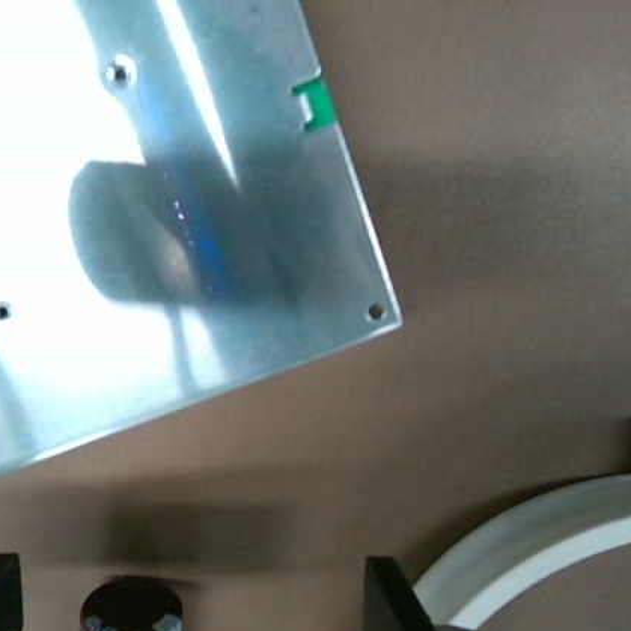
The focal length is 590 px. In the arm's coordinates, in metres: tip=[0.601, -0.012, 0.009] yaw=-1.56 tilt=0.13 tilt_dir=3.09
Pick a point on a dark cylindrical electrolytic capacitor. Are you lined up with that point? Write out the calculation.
Dark cylindrical electrolytic capacitor: at (131, 613)
Going straight down, the gripper lands at: (196, 555)
Offset right in the picture ≈ -0.018 m
Offset up in the picture ≈ -0.009 m
Picture right, in the arm's axes = (cos(yaw), sin(yaw)) = (cos(-1.56), sin(-1.56)) = (0.011, -1.000)
Picture up, in the arm's axes = (-sin(yaw), cos(yaw)) = (1.000, 0.011)
Move = offset right * picture right + offset up * picture up = -0.018 * (0.011, -1.000) + (-0.009) * (1.000, 0.011) = (-0.009, 0.018) m
New position = tip + move = (0.601, -0.012) + (-0.009, 0.018) = (0.592, 0.006) m
Length of the move = sqrt((-0.009)^2 + 0.018^2) = 0.02012 m
Lined up (within 0.02 m)? 0.02012 >= 0.02, so no
